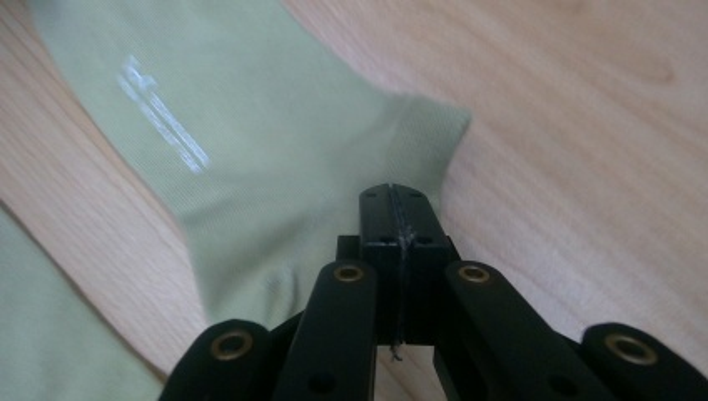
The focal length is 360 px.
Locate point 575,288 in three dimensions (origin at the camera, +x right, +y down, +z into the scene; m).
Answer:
(0.071, 0.028, 0.115)

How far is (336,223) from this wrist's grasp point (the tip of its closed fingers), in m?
0.015

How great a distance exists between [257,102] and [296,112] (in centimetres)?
1.4

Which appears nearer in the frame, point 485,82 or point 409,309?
point 409,309

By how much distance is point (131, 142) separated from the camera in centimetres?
12.3

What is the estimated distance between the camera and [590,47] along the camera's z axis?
138mm

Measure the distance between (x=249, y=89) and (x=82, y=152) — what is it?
60 millimetres

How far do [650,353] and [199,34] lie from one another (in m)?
0.155

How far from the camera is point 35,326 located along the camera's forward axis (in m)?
0.107

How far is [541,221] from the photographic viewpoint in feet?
0.394

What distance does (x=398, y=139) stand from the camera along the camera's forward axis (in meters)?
0.125

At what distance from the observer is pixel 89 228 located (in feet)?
0.378

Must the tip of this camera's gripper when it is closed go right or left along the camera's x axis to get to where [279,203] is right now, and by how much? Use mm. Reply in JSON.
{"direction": "left", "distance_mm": 33}

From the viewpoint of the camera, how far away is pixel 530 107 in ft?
0.429

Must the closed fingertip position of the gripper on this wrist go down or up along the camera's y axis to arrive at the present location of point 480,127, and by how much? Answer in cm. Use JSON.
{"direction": "up", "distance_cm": 3.2}

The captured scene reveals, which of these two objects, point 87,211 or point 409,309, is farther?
point 87,211

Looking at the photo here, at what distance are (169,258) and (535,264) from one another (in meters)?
0.116

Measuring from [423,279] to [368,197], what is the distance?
0.091ft

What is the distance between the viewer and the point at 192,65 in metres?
0.131

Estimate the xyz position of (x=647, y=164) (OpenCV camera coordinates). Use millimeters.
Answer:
(103, -12, 126)

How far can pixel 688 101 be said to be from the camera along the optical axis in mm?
133

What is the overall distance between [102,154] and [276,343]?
0.102 m

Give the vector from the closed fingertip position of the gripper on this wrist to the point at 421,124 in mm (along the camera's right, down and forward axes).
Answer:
(15, -32, 12)

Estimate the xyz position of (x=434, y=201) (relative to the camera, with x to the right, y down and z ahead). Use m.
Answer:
(0.027, 0.000, 0.120)

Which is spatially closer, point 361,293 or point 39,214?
point 361,293
